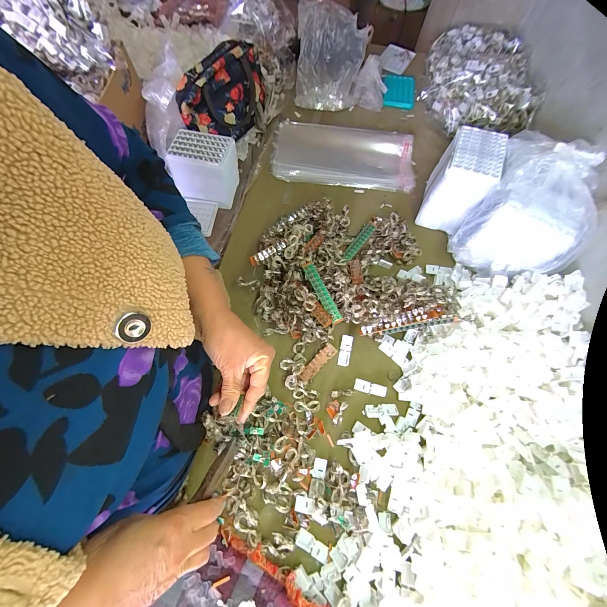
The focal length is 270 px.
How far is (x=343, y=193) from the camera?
0.655m

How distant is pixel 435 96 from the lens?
721 millimetres

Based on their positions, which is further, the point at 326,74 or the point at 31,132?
the point at 326,74

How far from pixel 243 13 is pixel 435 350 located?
116.3cm

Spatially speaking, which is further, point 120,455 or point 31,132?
point 120,455

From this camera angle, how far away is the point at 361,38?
0.653m

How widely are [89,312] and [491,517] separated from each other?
20.18 inches

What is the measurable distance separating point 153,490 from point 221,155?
0.599 m

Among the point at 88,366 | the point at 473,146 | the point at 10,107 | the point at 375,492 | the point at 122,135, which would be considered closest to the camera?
the point at 10,107

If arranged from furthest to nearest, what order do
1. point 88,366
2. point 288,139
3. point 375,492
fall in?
point 288,139 > point 375,492 > point 88,366

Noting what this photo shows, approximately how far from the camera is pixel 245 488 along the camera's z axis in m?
0.414

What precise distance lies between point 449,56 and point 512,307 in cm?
70.3

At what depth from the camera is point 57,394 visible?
0.181 metres

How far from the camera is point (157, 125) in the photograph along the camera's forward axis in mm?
652

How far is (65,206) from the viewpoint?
0.169 meters

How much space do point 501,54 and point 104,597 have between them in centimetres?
124.4

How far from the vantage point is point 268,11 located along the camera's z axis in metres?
0.911

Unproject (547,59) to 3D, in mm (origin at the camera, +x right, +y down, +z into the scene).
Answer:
(603, -603, 673)

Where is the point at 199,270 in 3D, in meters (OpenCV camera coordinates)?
(-0.123, -0.039, 0.322)

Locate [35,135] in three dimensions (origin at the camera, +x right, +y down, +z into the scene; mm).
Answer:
(-148, -93, 151)

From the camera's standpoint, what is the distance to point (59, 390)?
0.598 feet

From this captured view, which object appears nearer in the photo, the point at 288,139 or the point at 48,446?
the point at 48,446

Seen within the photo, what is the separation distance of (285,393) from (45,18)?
2.744 ft
